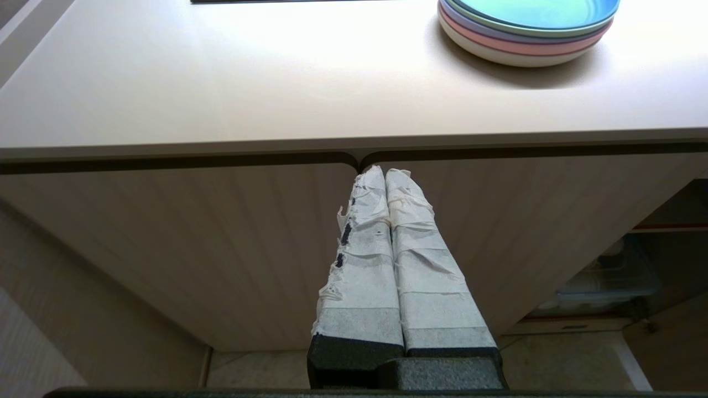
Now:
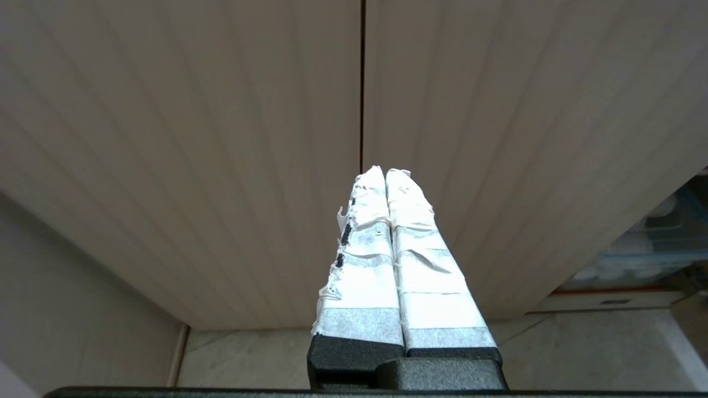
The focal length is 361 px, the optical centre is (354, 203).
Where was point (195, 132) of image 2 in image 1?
[245, 238]
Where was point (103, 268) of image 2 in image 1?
[151, 308]
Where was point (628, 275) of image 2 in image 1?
[584, 306]
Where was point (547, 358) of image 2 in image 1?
[518, 374]
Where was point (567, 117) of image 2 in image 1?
[503, 227]
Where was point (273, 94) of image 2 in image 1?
[301, 220]
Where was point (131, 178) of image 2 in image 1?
[193, 260]
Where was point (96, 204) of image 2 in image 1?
[162, 274]
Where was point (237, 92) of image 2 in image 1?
[277, 220]
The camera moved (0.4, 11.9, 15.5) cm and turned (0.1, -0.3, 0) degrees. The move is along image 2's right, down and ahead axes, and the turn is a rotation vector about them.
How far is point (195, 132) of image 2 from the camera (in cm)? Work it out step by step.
In image 1: (245, 238)
Lens distortion: small
Corrected for the turn = (245, 238) rotated by (-0.1, 0.3, 0) degrees = (247, 239)
Shift in y = 239 - 132 = 107 px
Pixels from centre = 239 - 203 = 36 px
Depth = (focal length · move down - pixels from centre · move ahead) / shift = (361 · 11.9 - 36 · 15.5) / 107 = (4295.9 - 558) / 107 = 3737.9 / 107 = 34.9 cm
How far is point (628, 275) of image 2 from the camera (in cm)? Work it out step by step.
In image 1: (584, 306)
Lens distortion: small
Corrected for the turn = (584, 306) rotated by (-0.1, 0.3, 0) degrees = (587, 307)
Shift in x = 587 - 628 = -41 px
Pixels from centre = 587 - 354 = 233 px
Depth = (focal length · move right - pixels from centre · move ahead) / shift = (361 · 0.4 - 233 · 15.5) / (-41) = (144.4 - 3611.5) / (-41) = -3467.1 / (-41) = 84.6 cm
